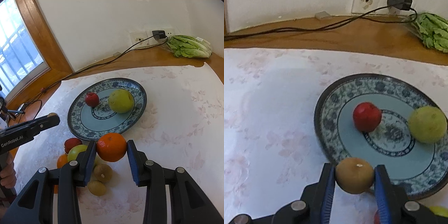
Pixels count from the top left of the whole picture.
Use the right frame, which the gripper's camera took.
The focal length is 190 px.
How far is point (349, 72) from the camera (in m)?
0.293
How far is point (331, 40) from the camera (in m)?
0.360
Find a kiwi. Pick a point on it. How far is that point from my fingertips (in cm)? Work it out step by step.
Where the fingertips would meet: at (352, 171), depth ≈ 13.1 cm
Kiwi: at (355, 175), depth ≈ 11.3 cm
Forward = object depth - fingertip depth = 11.3 - 13.1 = -1.8 cm
Right of the fingertips ≈ 0.2 cm
Down from the fingertips ≈ -0.2 cm
Distance = √(forward² + right² + down²) = √((-1.8)² + 0.2² + (-0.2)²) = 1.8 cm
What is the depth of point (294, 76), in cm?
25.8
